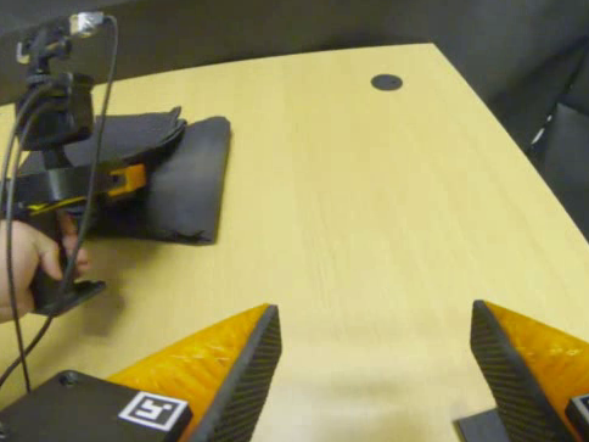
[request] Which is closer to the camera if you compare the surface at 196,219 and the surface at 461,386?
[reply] Pretty sure it's the surface at 461,386.
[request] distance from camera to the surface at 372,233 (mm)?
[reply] It's 420 millimeters away.
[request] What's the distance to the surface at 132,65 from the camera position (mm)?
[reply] Estimated at 697 millimeters.
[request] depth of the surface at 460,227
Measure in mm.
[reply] 401 millimeters.
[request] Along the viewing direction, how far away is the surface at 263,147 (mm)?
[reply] About 539 millimeters from the camera.
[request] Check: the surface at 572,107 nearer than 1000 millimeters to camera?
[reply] yes
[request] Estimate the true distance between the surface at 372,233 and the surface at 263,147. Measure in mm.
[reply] Estimated: 219 millimeters.
